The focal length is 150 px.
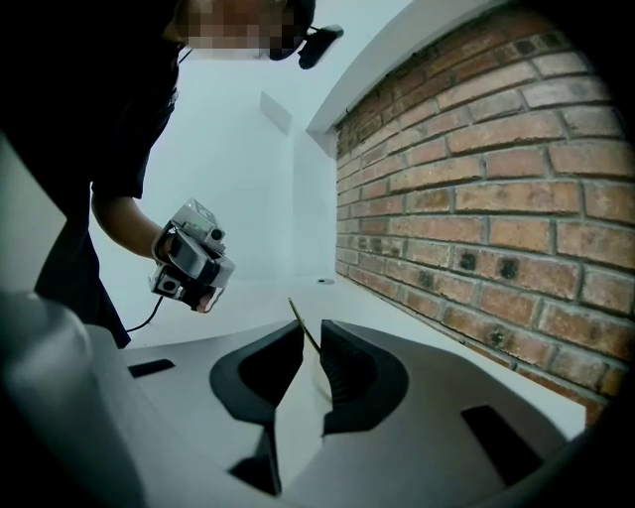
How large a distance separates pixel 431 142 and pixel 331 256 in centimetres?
54.9

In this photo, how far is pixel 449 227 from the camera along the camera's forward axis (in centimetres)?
23.8

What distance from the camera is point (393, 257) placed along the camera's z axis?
381mm

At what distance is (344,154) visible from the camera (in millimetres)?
573

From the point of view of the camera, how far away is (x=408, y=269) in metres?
0.336

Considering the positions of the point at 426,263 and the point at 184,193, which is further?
the point at 184,193

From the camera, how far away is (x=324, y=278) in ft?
2.002

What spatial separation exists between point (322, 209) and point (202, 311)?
57.7 centimetres

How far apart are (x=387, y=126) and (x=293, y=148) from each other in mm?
403

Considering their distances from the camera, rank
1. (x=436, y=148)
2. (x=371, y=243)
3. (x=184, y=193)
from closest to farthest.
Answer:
(x=436, y=148) < (x=371, y=243) < (x=184, y=193)

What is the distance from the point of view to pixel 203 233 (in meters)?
0.198

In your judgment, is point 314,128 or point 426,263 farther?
point 314,128

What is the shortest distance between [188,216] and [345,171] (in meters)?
0.575

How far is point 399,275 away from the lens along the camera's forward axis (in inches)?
14.25

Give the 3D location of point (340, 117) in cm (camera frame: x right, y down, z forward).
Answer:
(10.1, -55.0, 50.8)

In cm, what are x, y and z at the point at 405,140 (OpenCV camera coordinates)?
(23.2, -28.2, 30.8)

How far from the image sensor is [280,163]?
701mm
